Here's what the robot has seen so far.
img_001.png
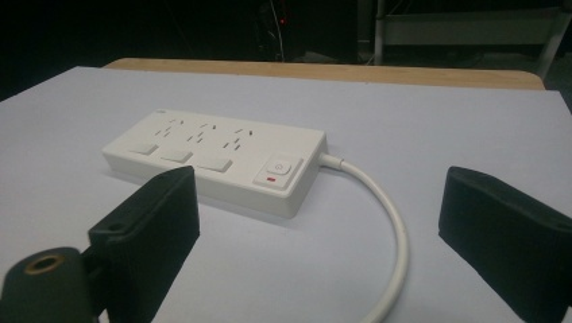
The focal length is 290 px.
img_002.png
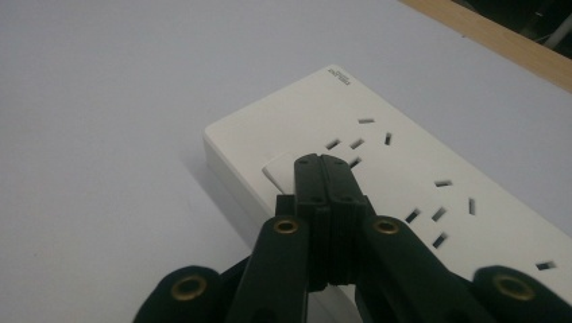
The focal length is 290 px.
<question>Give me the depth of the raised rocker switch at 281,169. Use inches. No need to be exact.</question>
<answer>Approximately 5 in.</answer>
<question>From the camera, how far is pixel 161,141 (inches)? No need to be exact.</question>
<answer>Approximately 6 in.</answer>
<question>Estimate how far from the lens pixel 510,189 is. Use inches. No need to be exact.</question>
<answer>Approximately 6 in.</answer>
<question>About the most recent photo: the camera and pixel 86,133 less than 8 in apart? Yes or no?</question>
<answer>Yes.</answer>
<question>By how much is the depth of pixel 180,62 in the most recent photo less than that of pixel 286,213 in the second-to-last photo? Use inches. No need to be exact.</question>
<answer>1 in.</answer>
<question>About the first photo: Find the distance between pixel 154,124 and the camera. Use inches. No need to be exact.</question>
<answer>Approximately 13 in.</answer>
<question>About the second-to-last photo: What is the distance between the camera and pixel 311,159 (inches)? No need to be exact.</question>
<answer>Approximately 10 in.</answer>
